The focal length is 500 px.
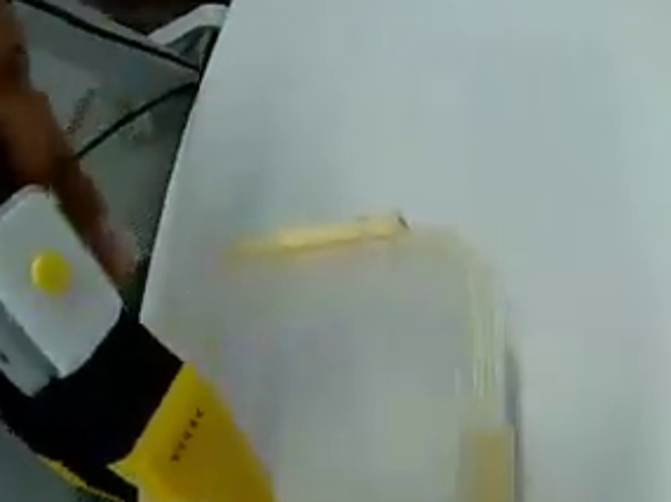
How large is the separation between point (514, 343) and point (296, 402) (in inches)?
3.91

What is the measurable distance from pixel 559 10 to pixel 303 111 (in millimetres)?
166

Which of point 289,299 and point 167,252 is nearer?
point 289,299

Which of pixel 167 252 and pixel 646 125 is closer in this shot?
pixel 646 125

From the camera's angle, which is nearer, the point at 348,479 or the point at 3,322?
the point at 3,322

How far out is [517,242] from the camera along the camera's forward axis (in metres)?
0.202

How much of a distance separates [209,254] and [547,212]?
7.09 inches

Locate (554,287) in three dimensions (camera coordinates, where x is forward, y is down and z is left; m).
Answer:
(0.187, 0.014, -0.089)

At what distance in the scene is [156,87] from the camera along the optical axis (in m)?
0.351

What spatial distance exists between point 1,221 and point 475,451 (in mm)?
172

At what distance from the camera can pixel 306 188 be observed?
264 mm

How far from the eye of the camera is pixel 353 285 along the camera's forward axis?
0.227 m

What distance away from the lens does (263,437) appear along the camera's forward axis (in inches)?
8.45

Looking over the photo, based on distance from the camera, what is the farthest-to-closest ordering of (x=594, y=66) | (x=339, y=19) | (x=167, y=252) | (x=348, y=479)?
(x=339, y=19)
(x=167, y=252)
(x=594, y=66)
(x=348, y=479)

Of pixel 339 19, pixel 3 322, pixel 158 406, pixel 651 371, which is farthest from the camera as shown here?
pixel 339 19

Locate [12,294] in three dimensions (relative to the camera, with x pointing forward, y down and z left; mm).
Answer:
(69, 6, 54)

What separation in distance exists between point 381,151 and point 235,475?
186 millimetres

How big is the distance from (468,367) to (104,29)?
0.346 m

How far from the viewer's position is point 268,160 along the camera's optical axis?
286mm

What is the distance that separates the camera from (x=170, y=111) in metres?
0.354

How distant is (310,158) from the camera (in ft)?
0.892

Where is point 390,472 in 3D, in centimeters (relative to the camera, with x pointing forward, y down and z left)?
(18.5, 8.9, -2.1)

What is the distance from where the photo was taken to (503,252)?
20.3cm
